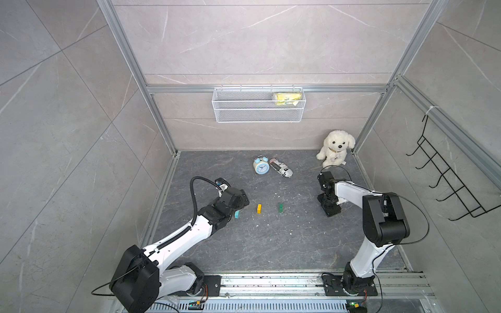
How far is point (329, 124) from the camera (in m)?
1.120
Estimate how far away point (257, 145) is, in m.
1.242
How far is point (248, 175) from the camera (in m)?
1.103
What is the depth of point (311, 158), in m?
1.186
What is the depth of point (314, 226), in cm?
91.4
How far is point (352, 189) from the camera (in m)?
0.622
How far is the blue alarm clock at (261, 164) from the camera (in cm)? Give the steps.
Real span: about 11.3 cm
Edges: (261, 155), (261, 174)
Apparent span = 174 - 155 = 19 px
Focal length: about 190 px
Distance = focal length * real span / apparent span = 190 * 11.3 / 19 = 113.0 cm
